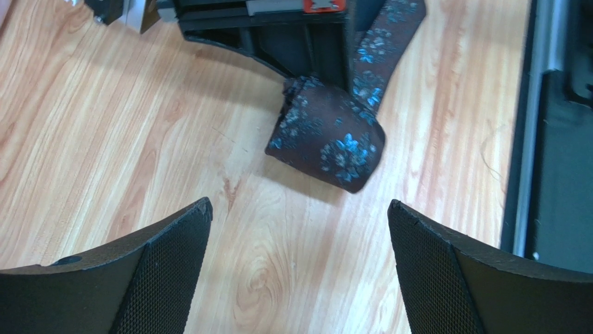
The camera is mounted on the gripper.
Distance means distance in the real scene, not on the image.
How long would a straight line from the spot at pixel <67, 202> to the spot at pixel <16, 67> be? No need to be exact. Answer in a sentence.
The vector from the spot at pixel <67, 202> to the spot at pixel <16, 67> has a length of 11 cm.

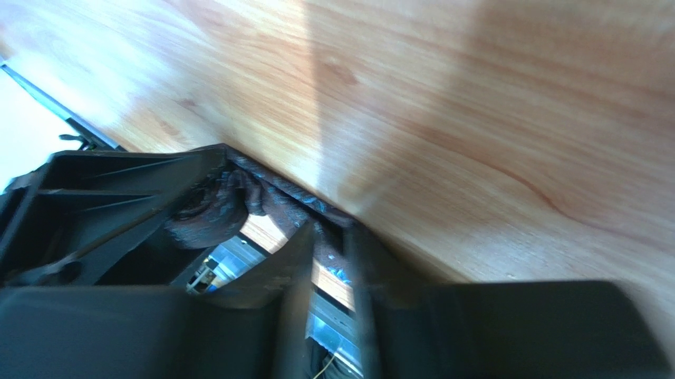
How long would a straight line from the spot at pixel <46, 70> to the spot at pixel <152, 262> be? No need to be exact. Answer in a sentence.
The vector from the spot at pixel <46, 70> to the spot at pixel <152, 262> has a length of 32 cm.

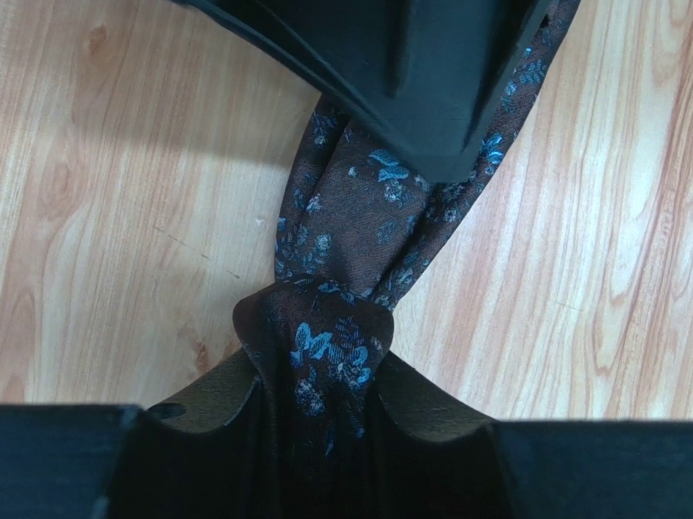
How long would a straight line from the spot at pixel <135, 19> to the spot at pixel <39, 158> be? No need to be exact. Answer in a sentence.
The vector from the spot at pixel <135, 19> to the spot at pixel <39, 158> has a length of 5 cm.

